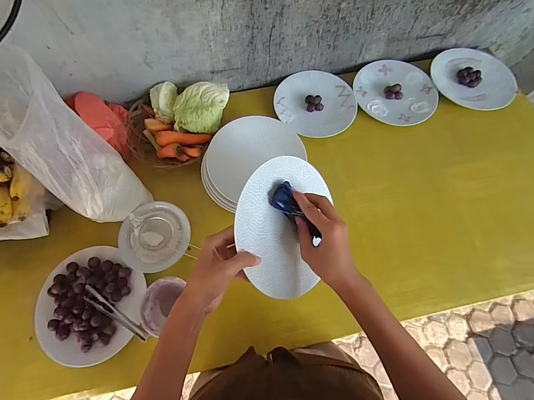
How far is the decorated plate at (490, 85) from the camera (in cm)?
75.0
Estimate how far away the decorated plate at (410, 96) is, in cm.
73.3
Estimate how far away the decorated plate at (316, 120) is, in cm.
72.2
